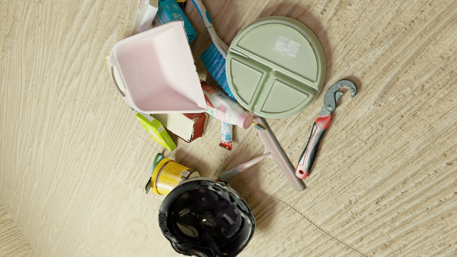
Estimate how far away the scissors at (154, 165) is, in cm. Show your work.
Edges: (161, 153), (145, 190)
Physical size across the view ≈ 13.0 cm
Size in pixels = √((161 − 145)² + (190 − 153)²) = 40 px
Focal length ≈ 330 px
Distance from the camera = focal length × physical size / size in pixels = 330 × 13.0 / 40 = 107.2 cm
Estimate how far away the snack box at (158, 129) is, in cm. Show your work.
Edges: (143, 113), (171, 151)
Physical size across the view ≈ 14.4 cm
Size in pixels = √((171 − 143)² + (151 − 113)²) = 47 px
Distance from the camera = focal length × physical size / size in pixels = 330 × 14.4 / 47 = 101.1 cm
